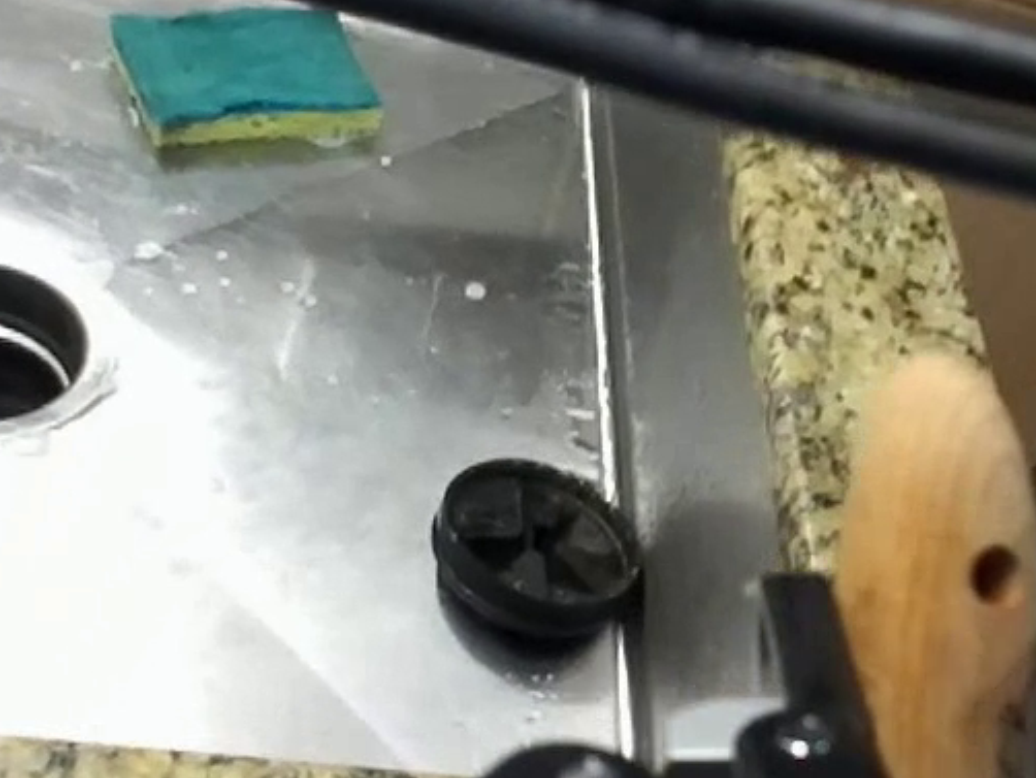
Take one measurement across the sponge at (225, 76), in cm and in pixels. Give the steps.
Actual size ≈ 11.1 cm
Endpoints: (129, 81), (361, 70)
Size in pixels = √((361 − 129)² + (81 − 70)²) = 232 px
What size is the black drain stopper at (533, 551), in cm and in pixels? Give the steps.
Actual size ≈ 8.5 cm
Endpoints: (437, 519), (638, 586)
Size in pixels = √((638 − 437)² + (586 − 519)²) = 212 px
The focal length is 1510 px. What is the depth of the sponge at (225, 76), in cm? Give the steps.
Depth = focal length × actual size ÷ size in pixels = 1510 × 11.1 ÷ 232 = 72.2 cm
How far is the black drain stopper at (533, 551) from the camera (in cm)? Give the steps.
Depth = focal length × actual size ÷ size in pixels = 1510 × 8.5 ÷ 212 = 60.5 cm
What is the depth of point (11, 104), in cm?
68.3
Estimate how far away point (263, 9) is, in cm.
74.2
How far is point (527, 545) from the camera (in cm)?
60.6
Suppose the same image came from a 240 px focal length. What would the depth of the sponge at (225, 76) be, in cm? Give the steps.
Depth = focal length × actual size ÷ size in pixels = 240 × 11.1 ÷ 232 = 11.5 cm
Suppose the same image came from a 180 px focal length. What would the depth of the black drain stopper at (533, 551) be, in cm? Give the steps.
Depth = focal length × actual size ÷ size in pixels = 180 × 8.5 ÷ 212 = 7.2 cm
